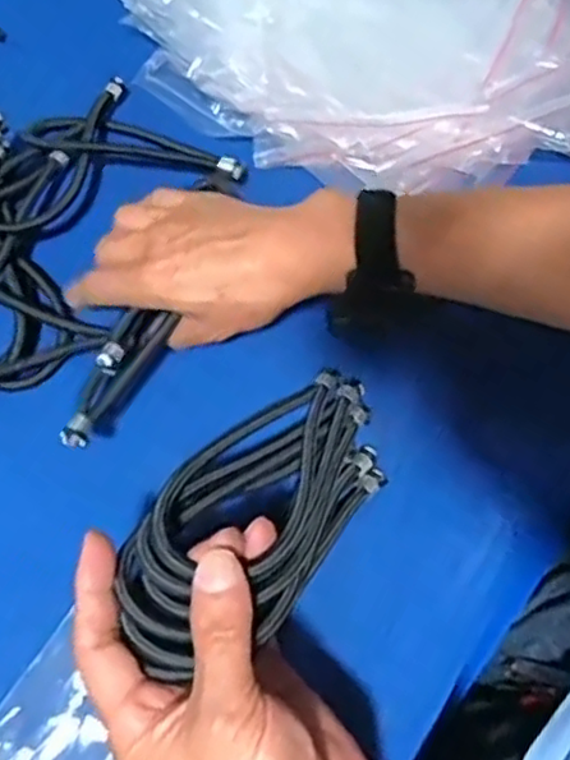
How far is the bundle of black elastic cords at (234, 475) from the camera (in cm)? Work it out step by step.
Endpoints: (355, 380), (145, 674)
Actual size ≈ 18.4 cm
Size in pixels = sqrt((355 - 145)^2 + (674 - 380)^2) = 361 px
Focal length ≈ 760 px
Depth = focal length * actual size / size in pixels = 760 * 18.4 / 361 = 38.7 cm
